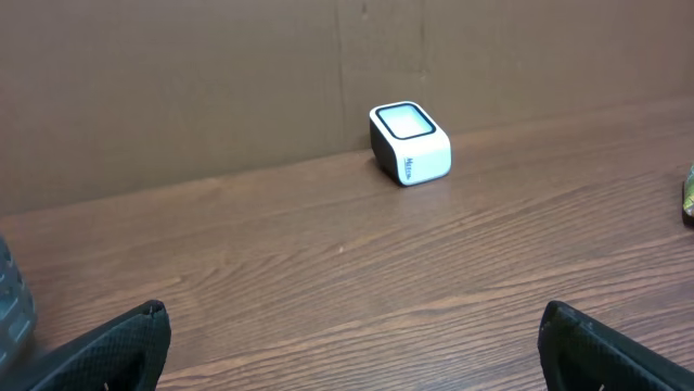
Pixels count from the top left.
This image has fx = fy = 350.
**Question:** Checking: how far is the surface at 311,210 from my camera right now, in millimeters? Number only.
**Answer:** 481

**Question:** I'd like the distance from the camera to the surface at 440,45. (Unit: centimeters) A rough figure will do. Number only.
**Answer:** 60

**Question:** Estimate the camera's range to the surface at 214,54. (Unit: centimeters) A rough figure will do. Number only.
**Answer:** 53

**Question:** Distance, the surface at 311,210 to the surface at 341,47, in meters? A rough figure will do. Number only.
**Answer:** 0.28

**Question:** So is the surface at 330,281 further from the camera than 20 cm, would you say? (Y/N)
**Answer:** Y

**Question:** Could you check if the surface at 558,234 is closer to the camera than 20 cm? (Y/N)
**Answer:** N

